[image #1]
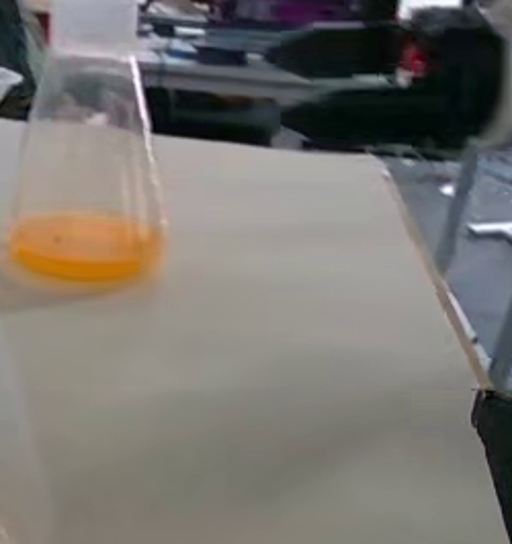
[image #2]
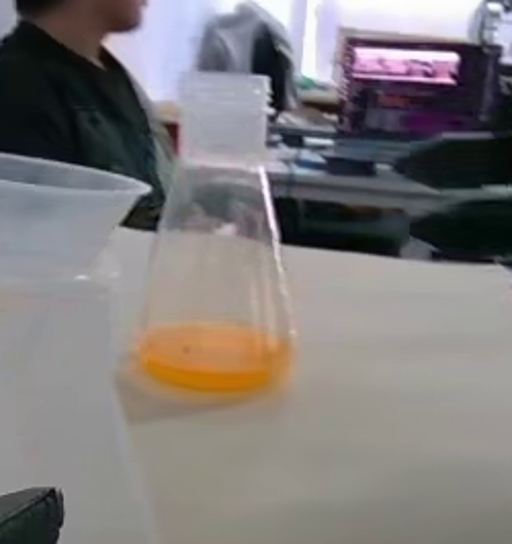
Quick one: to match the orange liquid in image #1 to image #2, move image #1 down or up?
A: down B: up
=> A
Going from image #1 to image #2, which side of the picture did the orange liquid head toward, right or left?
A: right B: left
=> A
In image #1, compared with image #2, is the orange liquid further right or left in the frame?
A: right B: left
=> B
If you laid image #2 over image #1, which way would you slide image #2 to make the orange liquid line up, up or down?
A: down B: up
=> B
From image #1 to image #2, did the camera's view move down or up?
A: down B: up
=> B
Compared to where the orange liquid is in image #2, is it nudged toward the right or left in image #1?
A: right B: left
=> B
